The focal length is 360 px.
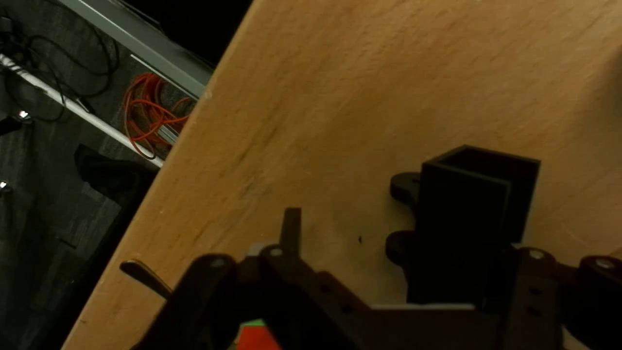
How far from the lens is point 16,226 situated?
175.4 centimetres

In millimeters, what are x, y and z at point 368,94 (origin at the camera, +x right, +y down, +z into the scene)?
(25, -37, 159)

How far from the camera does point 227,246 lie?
0.226 metres

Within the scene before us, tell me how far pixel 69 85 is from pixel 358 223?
1.462m

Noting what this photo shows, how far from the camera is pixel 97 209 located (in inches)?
63.29

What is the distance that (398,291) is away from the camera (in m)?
0.222

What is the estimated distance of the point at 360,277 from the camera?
22.2 cm

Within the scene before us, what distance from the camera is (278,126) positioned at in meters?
0.175

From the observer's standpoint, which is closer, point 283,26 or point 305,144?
point 283,26

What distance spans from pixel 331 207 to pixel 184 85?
0.162m

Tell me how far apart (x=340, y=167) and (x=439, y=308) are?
0.317 feet

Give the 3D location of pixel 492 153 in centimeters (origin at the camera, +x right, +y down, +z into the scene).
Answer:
(7.2, -0.9, 14.3)

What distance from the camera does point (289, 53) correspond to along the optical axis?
0.155 meters

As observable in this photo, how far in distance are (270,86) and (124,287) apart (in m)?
0.203

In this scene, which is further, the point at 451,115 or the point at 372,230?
the point at 372,230

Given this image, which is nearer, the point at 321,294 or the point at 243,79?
the point at 321,294

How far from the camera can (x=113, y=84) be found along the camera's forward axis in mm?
1261

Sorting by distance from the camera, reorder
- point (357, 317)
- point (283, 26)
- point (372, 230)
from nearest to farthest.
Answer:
point (357, 317) → point (283, 26) → point (372, 230)

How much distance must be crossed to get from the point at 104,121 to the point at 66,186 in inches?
17.23

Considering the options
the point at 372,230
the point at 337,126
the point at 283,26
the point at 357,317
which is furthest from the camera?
the point at 372,230

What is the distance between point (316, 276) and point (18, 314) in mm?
2915

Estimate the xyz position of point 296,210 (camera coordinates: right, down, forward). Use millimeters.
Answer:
(-7, 15, 156)

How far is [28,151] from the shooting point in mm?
1477
